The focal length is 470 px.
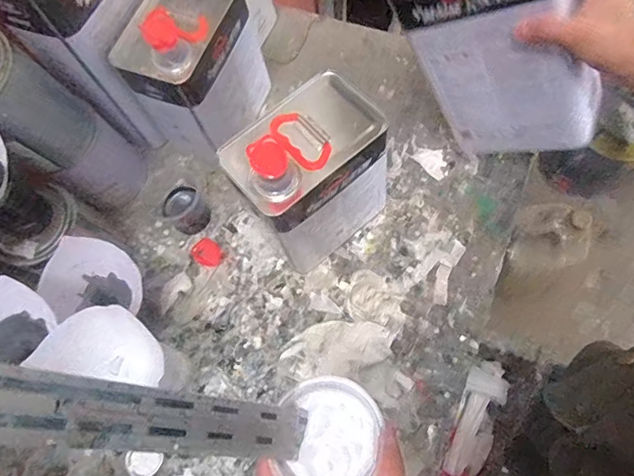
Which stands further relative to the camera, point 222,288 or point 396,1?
point 222,288

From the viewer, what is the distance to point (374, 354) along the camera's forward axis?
0.53 m

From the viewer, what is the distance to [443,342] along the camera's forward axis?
588 millimetres

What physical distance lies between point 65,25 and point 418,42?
1.264ft

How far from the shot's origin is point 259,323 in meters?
0.62

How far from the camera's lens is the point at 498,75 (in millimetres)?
507

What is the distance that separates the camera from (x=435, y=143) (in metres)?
0.69

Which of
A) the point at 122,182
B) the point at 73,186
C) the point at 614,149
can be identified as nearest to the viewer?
the point at 73,186

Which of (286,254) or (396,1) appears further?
(286,254)

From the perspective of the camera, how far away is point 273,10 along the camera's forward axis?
781mm

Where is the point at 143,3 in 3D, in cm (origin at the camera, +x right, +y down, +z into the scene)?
(-21.7, -29.4, 61.3)

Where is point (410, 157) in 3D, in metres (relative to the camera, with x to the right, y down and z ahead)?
(0.137, -0.117, 0.680)

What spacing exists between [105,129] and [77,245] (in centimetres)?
17.5

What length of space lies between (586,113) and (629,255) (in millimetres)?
1132

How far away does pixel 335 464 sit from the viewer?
0.990 feet

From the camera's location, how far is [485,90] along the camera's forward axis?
0.53 meters

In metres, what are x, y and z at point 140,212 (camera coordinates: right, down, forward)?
(-0.256, -0.037, 0.696)

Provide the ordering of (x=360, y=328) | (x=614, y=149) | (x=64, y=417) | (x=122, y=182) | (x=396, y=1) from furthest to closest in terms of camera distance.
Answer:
(x=614, y=149), (x=122, y=182), (x=360, y=328), (x=396, y=1), (x=64, y=417)

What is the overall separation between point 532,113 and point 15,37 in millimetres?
606

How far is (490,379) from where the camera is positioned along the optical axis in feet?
2.33

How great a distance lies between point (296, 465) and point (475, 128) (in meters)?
0.46

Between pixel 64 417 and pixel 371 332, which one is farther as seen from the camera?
pixel 371 332

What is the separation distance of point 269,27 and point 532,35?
461mm
